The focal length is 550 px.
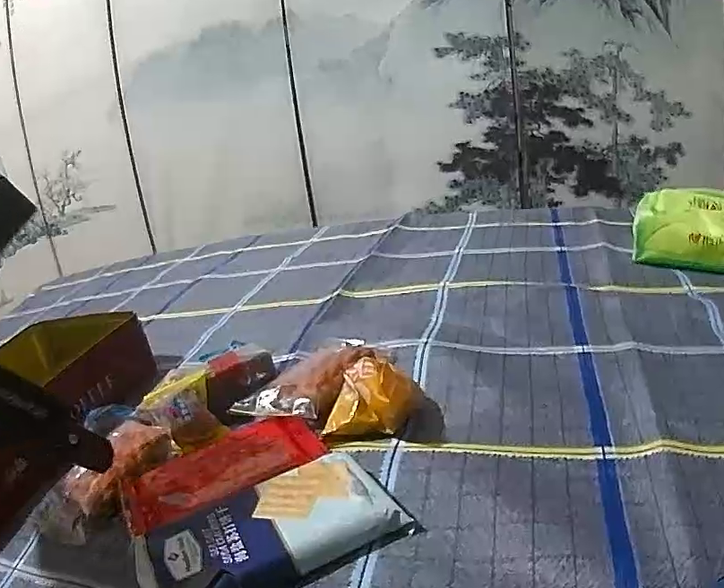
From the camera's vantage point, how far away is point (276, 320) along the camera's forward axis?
1.569 feet

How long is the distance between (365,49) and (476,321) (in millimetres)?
947

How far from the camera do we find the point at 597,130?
108.7 cm

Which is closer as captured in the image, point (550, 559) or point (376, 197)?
point (550, 559)

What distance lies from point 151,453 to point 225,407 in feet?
0.182

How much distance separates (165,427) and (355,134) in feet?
3.395

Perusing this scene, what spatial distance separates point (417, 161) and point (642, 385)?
0.997 meters

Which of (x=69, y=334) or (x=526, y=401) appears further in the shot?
(x=69, y=334)

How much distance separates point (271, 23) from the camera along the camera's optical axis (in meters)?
1.184

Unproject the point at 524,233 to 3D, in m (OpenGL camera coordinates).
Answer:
(0.178, 0.071, -0.598)

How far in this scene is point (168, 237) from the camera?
4.823 ft

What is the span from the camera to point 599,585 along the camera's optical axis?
0.167 metres

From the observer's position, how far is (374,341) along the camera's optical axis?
0.394 meters

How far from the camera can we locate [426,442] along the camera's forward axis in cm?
27.4

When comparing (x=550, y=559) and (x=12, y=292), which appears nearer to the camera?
(x=550, y=559)

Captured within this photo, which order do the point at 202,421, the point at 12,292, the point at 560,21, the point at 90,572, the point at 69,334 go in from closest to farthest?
1. the point at 90,572
2. the point at 202,421
3. the point at 69,334
4. the point at 560,21
5. the point at 12,292

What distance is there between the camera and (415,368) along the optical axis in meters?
0.347

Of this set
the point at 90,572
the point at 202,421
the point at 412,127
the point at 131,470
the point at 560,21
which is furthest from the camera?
the point at 412,127

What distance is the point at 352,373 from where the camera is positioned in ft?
0.948

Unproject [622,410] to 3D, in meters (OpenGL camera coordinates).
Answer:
(0.138, -0.059, -0.266)

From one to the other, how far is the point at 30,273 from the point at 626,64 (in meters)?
1.897

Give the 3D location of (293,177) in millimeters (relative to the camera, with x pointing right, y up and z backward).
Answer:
(-171, 285, -1315)

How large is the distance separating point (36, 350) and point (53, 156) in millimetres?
1310
